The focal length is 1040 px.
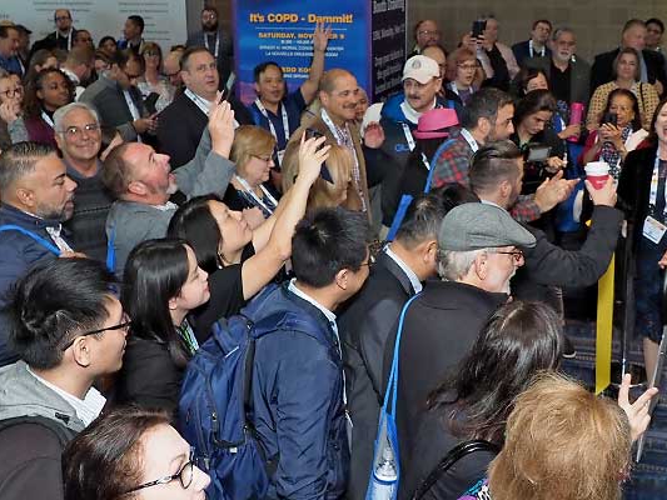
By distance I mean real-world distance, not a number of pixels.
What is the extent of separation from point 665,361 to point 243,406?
13.0ft

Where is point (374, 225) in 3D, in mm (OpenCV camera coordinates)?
(257, -152, 6488)

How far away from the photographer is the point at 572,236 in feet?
22.0

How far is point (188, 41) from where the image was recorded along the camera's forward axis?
11796 millimetres

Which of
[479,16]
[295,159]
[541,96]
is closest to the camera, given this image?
[295,159]

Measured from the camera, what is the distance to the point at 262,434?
2.92m

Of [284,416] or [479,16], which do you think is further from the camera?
[479,16]

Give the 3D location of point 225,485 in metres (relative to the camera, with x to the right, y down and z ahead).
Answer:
(-0.30, 0.66, 2.90)

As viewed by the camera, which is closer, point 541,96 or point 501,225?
point 501,225

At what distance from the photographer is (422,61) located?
21.4ft

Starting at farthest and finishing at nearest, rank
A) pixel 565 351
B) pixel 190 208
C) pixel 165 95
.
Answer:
pixel 165 95
pixel 190 208
pixel 565 351

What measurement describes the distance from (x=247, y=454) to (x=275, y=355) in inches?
11.2

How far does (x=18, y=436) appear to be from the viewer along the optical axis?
219 cm

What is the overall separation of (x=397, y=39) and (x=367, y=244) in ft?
18.8

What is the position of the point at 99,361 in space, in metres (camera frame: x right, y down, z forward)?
(-0.57, 0.27, 2.53)

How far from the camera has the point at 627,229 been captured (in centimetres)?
562

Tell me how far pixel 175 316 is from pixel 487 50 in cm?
780

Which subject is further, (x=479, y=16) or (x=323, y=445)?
(x=479, y=16)

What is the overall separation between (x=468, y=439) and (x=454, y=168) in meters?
2.96

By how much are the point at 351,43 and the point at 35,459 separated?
234 inches

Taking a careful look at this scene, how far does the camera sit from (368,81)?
25.6 feet

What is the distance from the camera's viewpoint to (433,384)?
2.79 metres

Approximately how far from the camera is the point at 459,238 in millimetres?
3133
